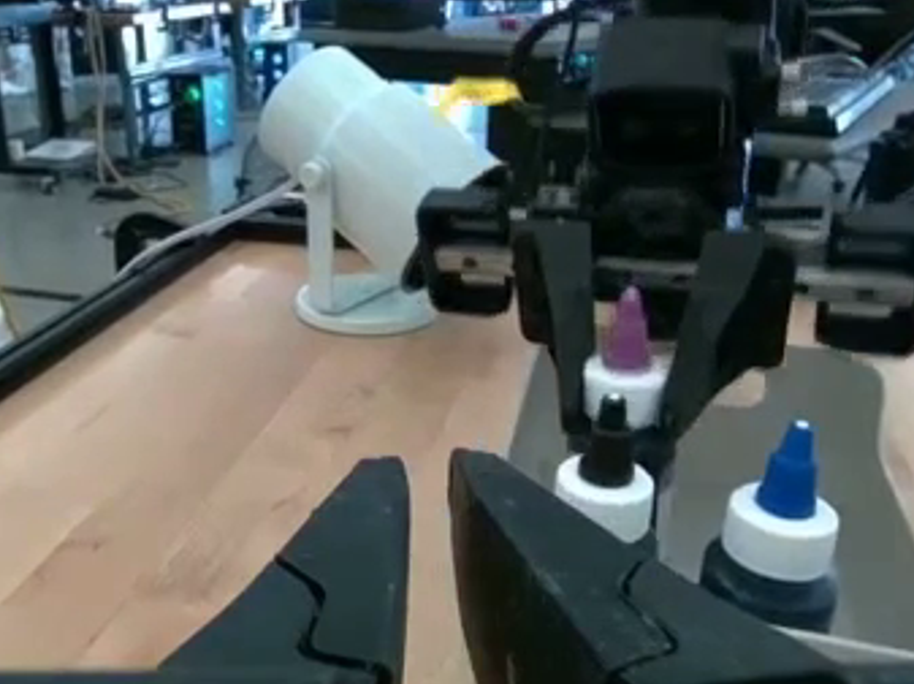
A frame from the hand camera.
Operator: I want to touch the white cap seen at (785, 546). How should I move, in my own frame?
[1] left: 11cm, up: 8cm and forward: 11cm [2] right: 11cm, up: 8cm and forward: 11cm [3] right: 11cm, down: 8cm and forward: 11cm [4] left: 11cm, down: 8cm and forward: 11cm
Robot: [3] right: 11cm, down: 8cm and forward: 11cm
